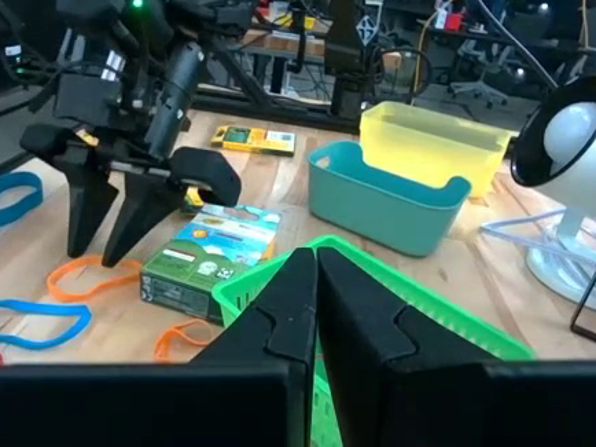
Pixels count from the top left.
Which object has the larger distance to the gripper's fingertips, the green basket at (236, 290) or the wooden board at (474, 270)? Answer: wooden board
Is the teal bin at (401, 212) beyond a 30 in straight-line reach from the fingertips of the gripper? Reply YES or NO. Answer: NO.
